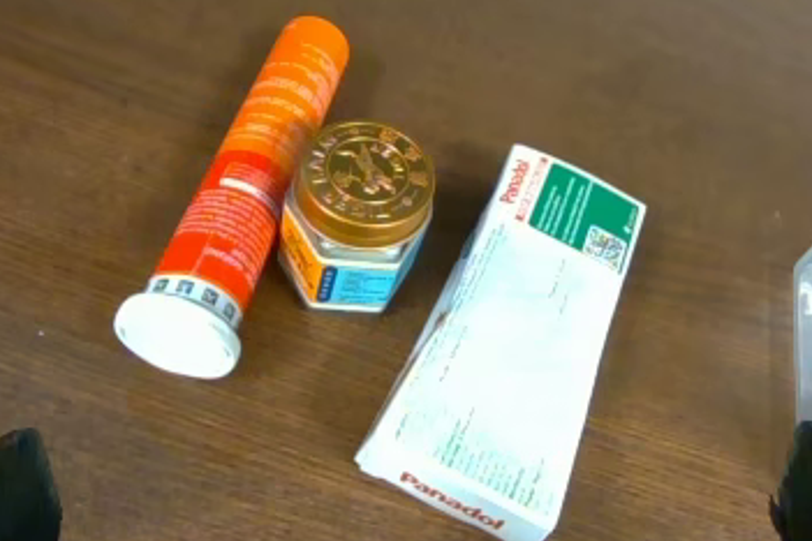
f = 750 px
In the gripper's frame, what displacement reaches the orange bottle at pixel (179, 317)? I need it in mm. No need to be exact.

left: 64 mm; down: 41 mm; forward: 93 mm

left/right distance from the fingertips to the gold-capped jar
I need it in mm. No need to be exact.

left: 18 mm

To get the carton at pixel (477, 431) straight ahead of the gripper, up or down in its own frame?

down

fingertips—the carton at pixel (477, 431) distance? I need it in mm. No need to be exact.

106 mm

